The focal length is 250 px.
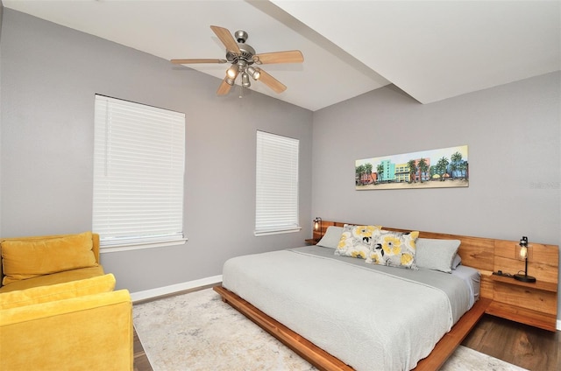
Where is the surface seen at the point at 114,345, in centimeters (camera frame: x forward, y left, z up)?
(111, 73, -70)

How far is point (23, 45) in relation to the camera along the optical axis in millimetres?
2516

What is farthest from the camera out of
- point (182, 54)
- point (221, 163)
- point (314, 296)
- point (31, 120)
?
point (221, 163)

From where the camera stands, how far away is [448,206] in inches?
130

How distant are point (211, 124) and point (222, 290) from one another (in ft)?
7.59

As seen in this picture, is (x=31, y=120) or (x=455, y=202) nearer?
(x=31, y=120)

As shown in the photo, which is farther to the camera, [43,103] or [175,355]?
[43,103]

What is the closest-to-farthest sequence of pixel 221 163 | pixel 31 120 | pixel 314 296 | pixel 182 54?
pixel 314 296, pixel 31 120, pixel 182 54, pixel 221 163

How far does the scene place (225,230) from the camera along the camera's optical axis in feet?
12.9

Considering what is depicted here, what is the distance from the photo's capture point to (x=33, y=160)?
2555 mm

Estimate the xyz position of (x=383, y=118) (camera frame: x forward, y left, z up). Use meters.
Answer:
(4.01, -1.63, 1.06)

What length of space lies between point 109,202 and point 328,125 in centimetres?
376

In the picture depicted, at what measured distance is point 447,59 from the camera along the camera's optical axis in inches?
96.0

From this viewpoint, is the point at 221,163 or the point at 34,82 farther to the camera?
the point at 221,163

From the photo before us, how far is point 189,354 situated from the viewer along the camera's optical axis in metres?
2.08

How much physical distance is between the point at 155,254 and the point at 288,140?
2.91m

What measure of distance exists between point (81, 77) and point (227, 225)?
100 inches

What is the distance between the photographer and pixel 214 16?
8.09 feet

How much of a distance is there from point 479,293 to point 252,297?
100 inches

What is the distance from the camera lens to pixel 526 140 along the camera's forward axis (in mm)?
2771

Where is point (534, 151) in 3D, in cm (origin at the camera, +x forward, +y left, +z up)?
(272, -273, 36)

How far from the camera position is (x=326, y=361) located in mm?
1717

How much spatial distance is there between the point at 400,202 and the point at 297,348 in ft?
8.75
